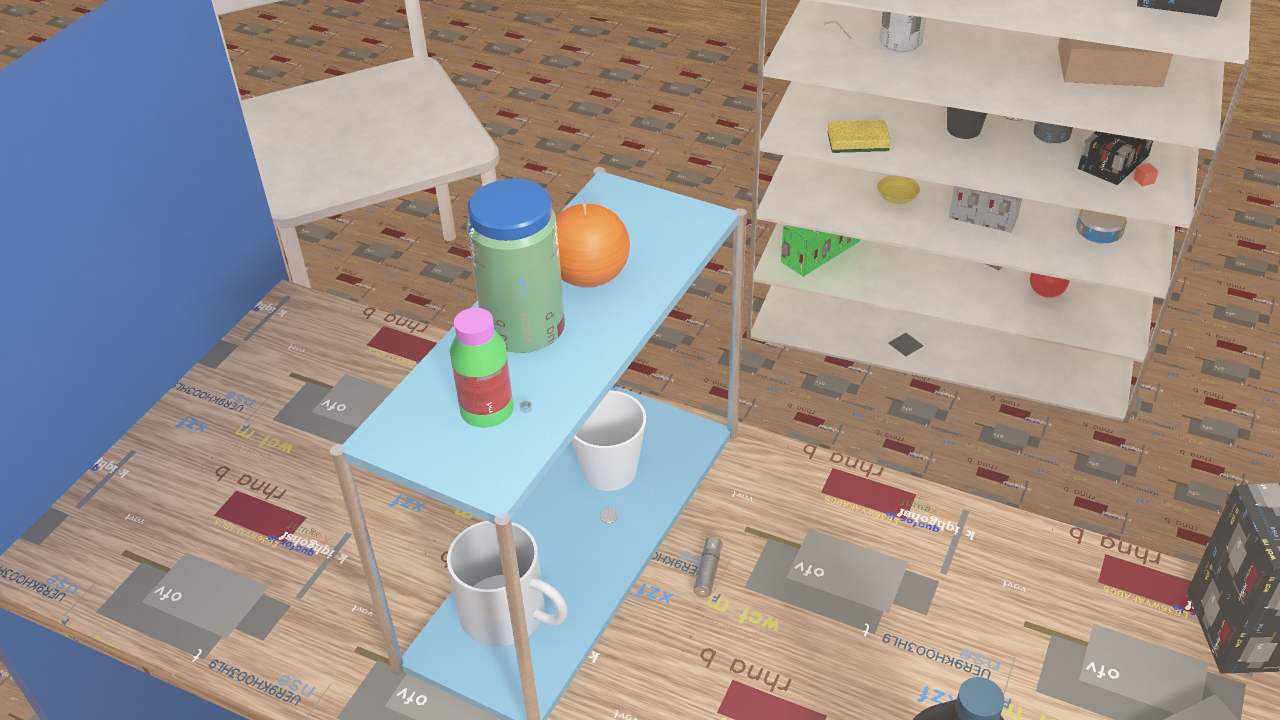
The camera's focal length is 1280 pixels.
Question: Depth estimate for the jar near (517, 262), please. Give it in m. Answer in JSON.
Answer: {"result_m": 1.03}

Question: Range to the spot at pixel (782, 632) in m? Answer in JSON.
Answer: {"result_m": 1.27}

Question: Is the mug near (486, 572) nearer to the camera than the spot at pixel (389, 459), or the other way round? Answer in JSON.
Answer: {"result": "spot at pixel (389, 459)"}

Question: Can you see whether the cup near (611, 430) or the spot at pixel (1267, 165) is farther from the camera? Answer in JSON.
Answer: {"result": "spot at pixel (1267, 165)"}

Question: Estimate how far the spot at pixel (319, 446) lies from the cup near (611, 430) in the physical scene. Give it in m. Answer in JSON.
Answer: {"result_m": 0.34}

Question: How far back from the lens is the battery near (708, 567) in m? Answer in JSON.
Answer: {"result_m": 1.31}

